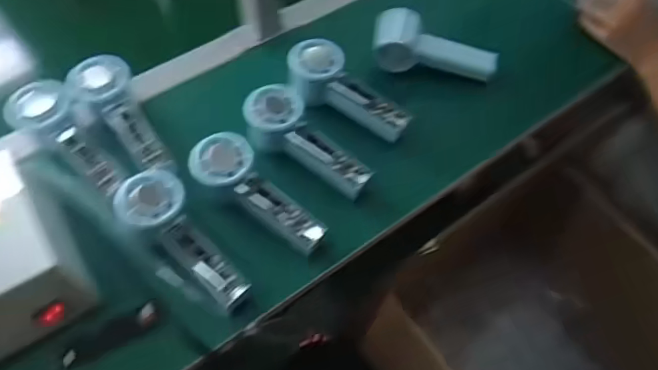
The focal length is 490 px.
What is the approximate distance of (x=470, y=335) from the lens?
94.6 cm

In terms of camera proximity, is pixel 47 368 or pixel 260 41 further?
pixel 260 41

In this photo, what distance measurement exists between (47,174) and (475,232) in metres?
0.713

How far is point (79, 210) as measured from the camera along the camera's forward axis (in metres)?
0.485

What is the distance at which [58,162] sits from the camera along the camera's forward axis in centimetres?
50.7

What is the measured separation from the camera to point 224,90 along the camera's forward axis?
2.142ft

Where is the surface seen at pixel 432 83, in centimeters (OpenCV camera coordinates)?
(14.0, -13.8, 66.9)

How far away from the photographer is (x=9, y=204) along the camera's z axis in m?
0.402

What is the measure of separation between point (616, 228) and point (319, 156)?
0.529m

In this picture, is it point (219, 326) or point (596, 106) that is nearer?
point (219, 326)

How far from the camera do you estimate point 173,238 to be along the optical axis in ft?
1.502

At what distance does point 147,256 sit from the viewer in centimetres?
46.9

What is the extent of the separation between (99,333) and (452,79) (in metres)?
0.502

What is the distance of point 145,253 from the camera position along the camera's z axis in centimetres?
47.0

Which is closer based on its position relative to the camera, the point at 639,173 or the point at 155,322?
the point at 155,322

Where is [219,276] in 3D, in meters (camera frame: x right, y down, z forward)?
(-0.099, 0.083, 0.448)

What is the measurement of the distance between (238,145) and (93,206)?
155mm

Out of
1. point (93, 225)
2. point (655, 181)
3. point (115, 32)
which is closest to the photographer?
point (93, 225)

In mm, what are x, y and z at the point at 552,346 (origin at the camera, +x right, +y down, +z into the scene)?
(384, 278, 846)

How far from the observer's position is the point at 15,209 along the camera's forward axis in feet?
1.318

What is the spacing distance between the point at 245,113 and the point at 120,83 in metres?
0.139

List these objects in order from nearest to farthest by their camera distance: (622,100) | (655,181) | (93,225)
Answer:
(93,225) → (622,100) → (655,181)

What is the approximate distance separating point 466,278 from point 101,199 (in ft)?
2.220
